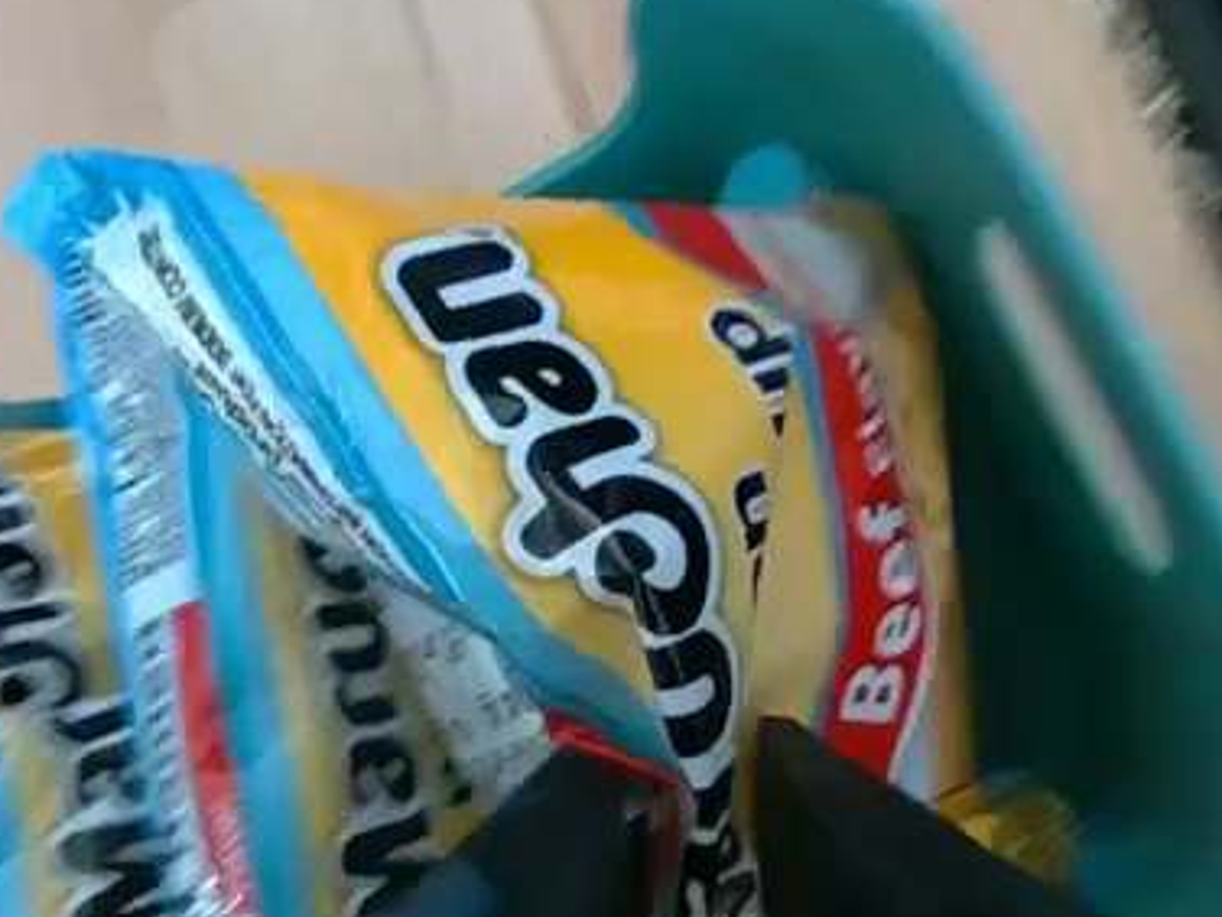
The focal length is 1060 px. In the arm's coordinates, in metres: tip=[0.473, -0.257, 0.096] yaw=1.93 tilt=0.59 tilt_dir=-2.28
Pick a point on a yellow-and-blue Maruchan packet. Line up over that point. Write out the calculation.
Yellow-and-blue Maruchan packet: at (609, 531)
Going straight down, the gripper lands at: (682, 756)
Error right in the picture ≈ -0.001 m
Error up in the picture ≈ 0.020 m
Picture right, in the arm's axes = (cos(yaw), sin(yaw)) = (cos(1.93), sin(1.93)) = (-0.352, 0.936)
Picture up, in the arm's axes = (-sin(yaw), cos(yaw)) = (-0.936, -0.352)
Move = error right × picture right + error up × picture up = -0.001 × (-0.352, 0.936) + 0.020 × (-0.936, -0.352) = (-0.018, -0.008) m
Target = tip + move = (0.473, -0.257) + (-0.018, -0.008) = (0.455, -0.265) m
Distance to move = √((-0.018)² + (-0.008)²) = 0.01970 m
Already lined up (within 0.02 m)? 0.01970 < 0.02, so yes
